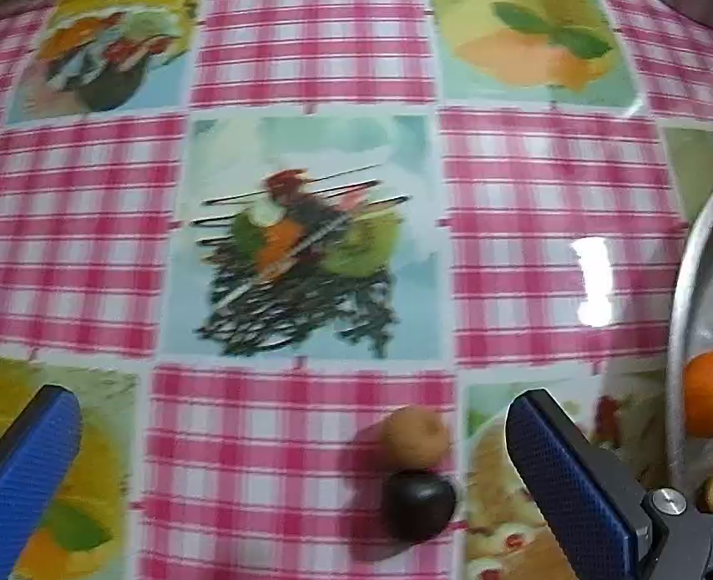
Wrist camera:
(1) Based on this photo, what's the distance between the tablecloth at column 305, row 36 and point column 175, row 143? Tell me briefly.
Solution: 0.090 metres
(2) Give me the depth of point column 195, row 352. Tell me briefly.
Solution: 0.203 metres or so.
(3) Distance of the tan fruit at column 415, row 437 from the lens? Tell me briefly.
Solution: 0.172 metres, roughly.
